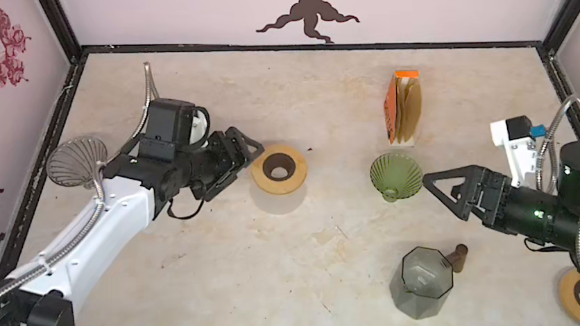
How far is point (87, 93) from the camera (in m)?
1.148
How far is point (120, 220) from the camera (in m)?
0.542
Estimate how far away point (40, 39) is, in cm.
112.1
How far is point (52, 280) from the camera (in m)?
0.451
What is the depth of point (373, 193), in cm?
90.6
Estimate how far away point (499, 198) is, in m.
0.591
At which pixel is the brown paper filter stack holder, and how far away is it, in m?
(404, 93), 1.045 m
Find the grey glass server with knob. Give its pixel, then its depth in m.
(422, 281), 0.920 m
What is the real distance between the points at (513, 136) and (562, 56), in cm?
75.4
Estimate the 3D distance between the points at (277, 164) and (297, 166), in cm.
3.7
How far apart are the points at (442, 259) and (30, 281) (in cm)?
60.5
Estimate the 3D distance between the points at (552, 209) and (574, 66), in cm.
76.5
